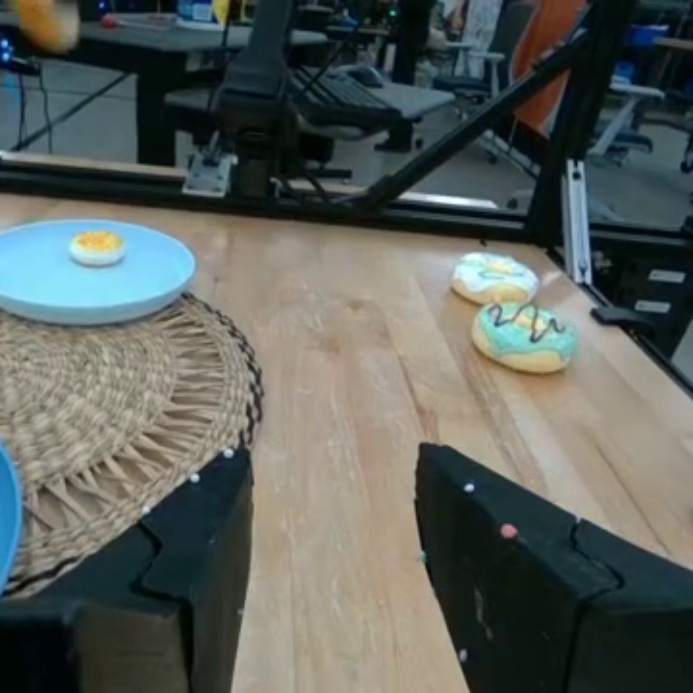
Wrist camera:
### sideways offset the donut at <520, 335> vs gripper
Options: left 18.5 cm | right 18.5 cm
right 18.5 cm

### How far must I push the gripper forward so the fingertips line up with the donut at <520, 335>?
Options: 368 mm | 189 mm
368 mm

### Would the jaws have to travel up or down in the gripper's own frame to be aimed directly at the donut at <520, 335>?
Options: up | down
down

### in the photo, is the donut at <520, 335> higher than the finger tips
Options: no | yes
yes

